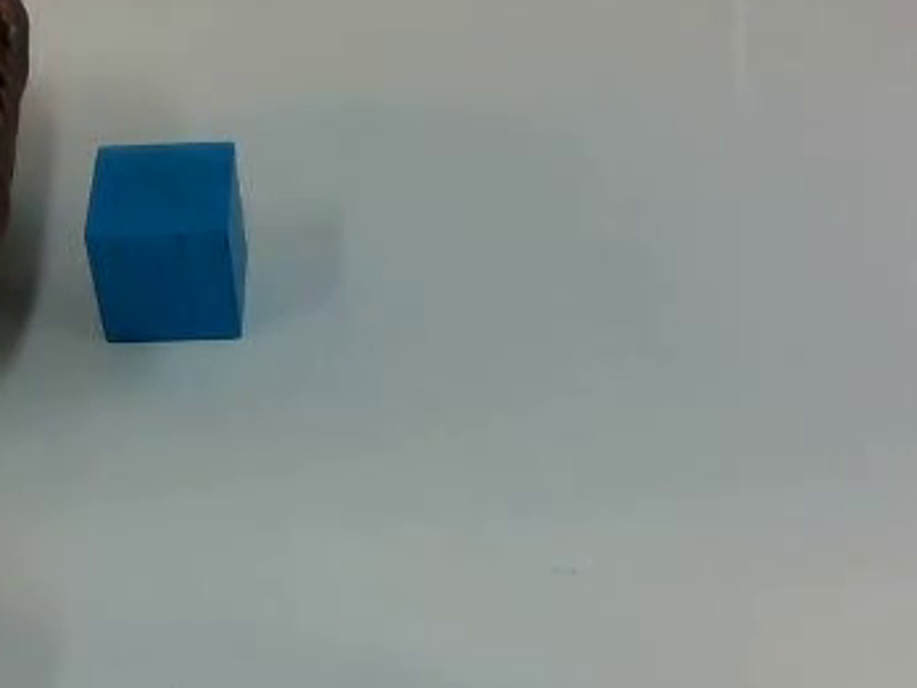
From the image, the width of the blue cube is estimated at 5 cm.
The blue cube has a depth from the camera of 54 cm.
